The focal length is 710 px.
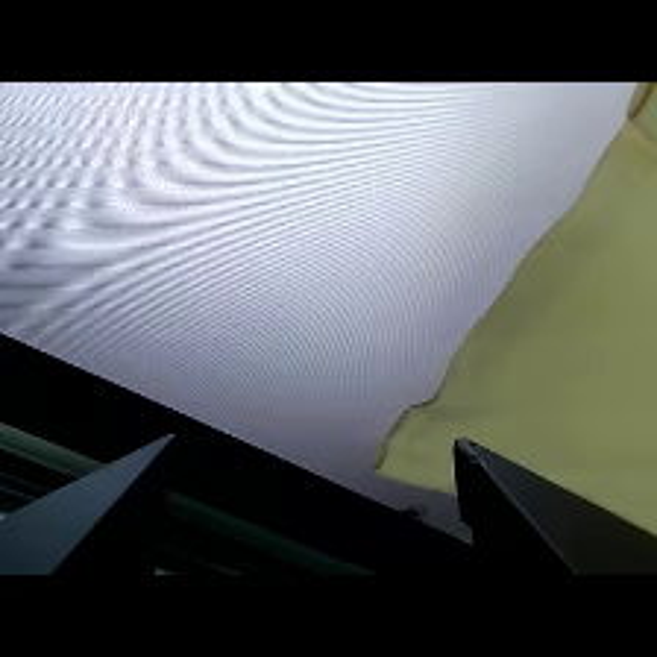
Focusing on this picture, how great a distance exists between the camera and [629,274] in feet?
0.959

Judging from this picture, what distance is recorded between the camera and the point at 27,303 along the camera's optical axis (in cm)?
26.7

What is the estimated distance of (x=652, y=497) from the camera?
13.67 inches

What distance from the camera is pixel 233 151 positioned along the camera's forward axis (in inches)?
9.85

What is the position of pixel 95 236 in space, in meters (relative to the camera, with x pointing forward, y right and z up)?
(0.259, -0.077, 0.038)

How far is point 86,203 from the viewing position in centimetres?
25.3

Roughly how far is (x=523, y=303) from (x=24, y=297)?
19.8 centimetres

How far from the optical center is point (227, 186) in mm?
256

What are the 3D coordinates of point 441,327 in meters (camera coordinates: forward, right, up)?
(0.293, 0.056, 0.006)

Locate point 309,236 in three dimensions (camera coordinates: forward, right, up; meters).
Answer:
(0.268, 0.001, 0.040)

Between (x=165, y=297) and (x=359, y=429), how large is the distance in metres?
0.103

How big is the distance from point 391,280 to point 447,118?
0.211 ft

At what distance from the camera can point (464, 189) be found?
0.268 m

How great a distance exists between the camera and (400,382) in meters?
0.301

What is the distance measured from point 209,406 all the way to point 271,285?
59 mm

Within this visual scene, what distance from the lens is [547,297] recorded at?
29.2 cm

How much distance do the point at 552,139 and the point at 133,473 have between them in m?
0.206

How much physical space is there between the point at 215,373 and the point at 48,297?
0.234 feet
